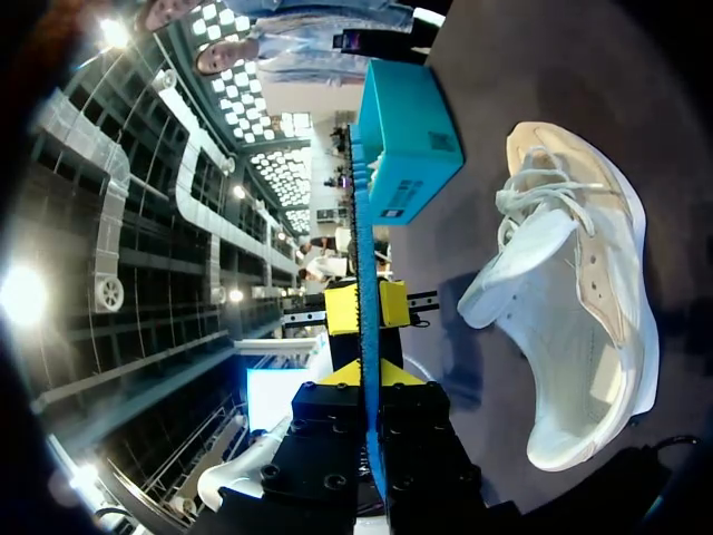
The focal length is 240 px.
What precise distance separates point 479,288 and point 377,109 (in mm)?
632

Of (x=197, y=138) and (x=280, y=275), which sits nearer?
(x=197, y=138)

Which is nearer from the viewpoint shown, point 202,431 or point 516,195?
point 516,195

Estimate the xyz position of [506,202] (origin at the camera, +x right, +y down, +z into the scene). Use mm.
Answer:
(100, -53, 148)

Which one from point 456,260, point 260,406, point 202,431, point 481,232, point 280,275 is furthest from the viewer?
point 280,275

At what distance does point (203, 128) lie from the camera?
4.290 m

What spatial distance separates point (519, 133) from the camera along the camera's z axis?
0.506 feet

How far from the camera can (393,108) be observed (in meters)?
0.336

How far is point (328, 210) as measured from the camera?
292.27 inches

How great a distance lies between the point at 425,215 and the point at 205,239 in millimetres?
6941

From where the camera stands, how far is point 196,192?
15.616ft

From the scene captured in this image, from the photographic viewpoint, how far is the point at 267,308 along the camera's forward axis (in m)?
7.641

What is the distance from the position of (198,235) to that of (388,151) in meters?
6.824

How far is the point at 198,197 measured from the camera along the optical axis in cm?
490.6

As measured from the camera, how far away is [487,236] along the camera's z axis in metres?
0.318

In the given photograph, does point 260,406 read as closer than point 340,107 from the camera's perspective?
Yes

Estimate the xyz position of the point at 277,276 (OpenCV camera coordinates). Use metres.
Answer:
(-3.399, 0.108, 7.975)

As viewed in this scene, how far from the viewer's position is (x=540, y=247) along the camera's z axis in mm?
77

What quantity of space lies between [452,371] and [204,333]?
711.0 centimetres

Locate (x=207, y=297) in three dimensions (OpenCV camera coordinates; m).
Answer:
(-4.779, 0.670, 5.575)

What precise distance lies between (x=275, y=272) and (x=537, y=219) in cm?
864.0

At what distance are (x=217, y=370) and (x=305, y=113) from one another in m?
7.923

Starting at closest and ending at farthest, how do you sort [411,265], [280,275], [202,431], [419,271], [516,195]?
[516,195]
[419,271]
[411,265]
[202,431]
[280,275]
